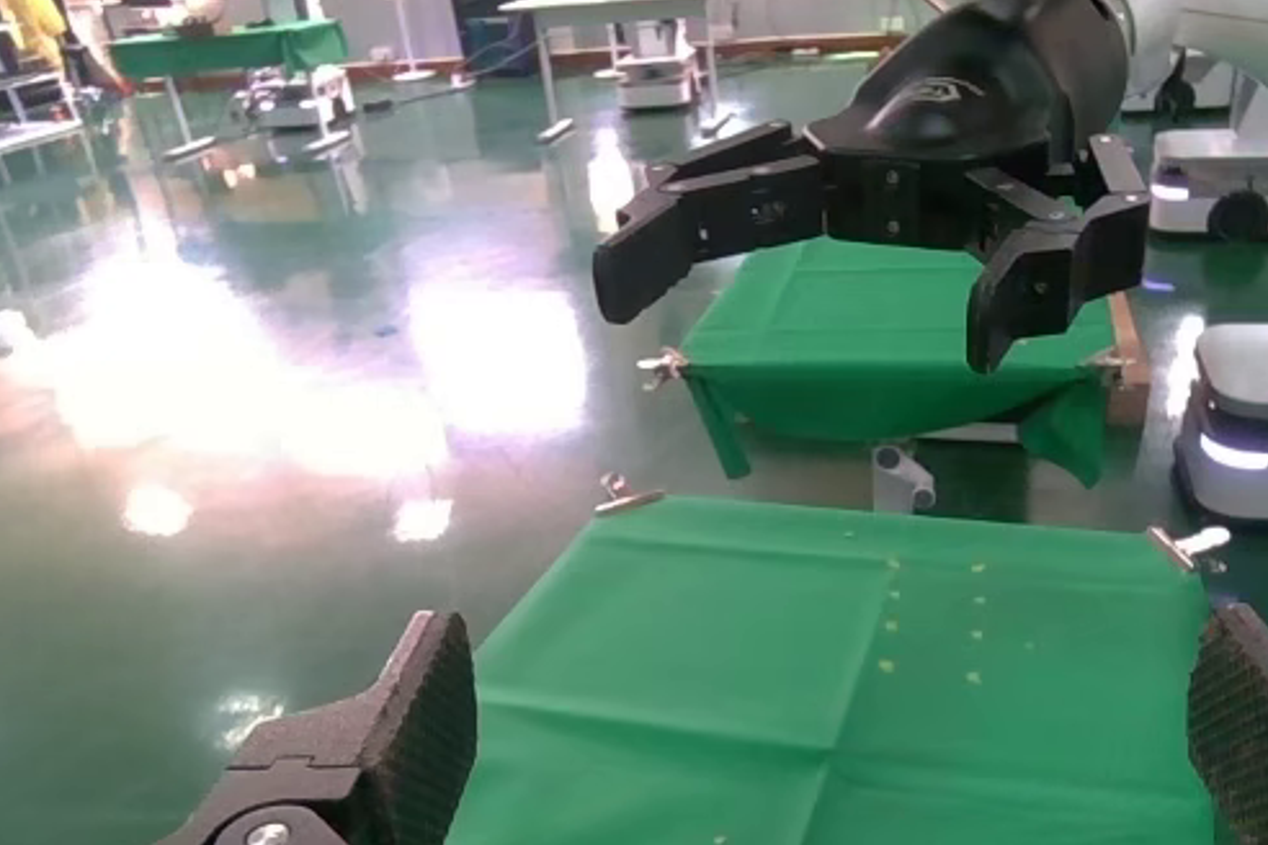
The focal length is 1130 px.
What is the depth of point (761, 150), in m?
0.331
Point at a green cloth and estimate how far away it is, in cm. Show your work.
Location: (826, 341)
Edge pixels: (686, 356), (1085, 364)
Size in the image = sqrt((1085 - 686)^2 + (364 - 356)^2) = 399 px
Actual size ≈ 51.7 cm
Depth = focal length * actual size / size in the image = 1130 * 51.7 / 399 = 146.4 cm
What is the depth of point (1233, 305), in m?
3.103
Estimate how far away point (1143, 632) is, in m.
0.917
